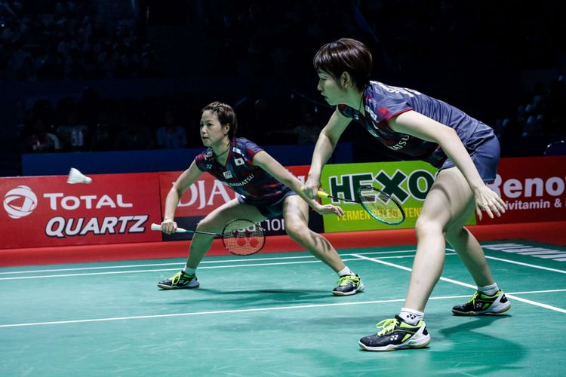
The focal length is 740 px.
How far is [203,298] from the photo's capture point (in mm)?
5730

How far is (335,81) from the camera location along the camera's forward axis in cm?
393

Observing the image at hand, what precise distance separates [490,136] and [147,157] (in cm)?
783

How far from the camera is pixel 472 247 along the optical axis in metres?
4.51

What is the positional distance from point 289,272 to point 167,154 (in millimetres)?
4843

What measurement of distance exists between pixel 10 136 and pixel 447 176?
10922 mm

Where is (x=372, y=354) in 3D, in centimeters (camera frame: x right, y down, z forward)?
(45, 84, 375)

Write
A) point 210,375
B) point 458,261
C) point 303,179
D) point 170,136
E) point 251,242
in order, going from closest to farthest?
point 210,375 → point 251,242 → point 458,261 → point 303,179 → point 170,136

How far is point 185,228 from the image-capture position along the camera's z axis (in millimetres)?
10180

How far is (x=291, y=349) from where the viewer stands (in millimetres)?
3924

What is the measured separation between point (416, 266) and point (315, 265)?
12.7ft

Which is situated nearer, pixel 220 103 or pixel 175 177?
pixel 220 103

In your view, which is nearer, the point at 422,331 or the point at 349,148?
the point at 422,331

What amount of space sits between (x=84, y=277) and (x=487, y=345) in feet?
14.7

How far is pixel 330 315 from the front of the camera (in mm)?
4871

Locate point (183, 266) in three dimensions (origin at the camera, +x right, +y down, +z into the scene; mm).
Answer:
(-1052, 828, 7809)

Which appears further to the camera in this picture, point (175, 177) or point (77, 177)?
point (175, 177)

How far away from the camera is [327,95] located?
157 inches

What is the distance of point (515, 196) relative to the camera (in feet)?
36.1

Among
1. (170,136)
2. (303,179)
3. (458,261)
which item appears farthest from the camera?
(170,136)

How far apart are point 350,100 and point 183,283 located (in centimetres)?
286

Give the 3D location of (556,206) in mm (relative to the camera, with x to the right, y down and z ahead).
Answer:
(4137, 268, 11141)

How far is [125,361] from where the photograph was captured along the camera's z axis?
3766 millimetres
